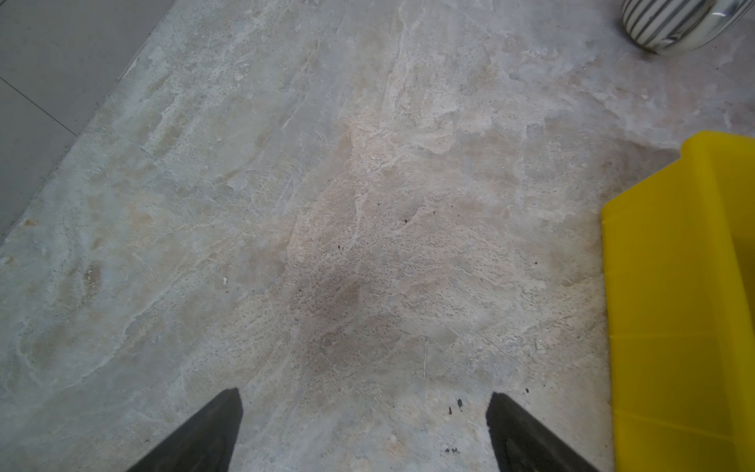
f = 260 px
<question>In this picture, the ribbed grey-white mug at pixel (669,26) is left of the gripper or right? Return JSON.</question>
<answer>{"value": "right"}</answer>
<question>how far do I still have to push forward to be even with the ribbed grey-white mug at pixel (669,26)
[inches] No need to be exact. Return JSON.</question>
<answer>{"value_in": 10}</answer>
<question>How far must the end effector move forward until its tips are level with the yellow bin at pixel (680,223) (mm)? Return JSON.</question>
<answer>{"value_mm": 83}</answer>
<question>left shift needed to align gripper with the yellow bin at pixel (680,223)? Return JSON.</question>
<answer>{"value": false}</answer>
